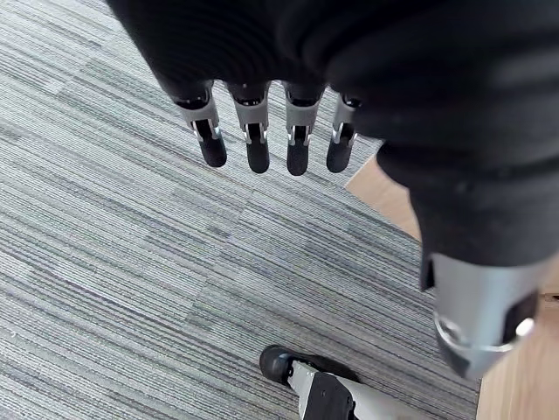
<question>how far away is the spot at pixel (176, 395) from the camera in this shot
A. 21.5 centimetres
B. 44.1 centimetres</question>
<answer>B.</answer>
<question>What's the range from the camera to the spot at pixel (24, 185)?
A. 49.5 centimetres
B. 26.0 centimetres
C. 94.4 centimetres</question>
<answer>A.</answer>
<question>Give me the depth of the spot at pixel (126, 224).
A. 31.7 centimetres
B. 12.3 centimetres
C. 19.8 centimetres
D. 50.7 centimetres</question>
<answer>D.</answer>
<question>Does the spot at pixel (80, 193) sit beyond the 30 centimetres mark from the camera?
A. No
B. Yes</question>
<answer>B.</answer>
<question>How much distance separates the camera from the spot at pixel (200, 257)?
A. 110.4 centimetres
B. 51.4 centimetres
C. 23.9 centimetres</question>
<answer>B.</answer>
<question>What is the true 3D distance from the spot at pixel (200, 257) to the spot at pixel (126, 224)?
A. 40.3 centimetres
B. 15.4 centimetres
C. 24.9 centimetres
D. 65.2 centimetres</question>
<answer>B.</answer>
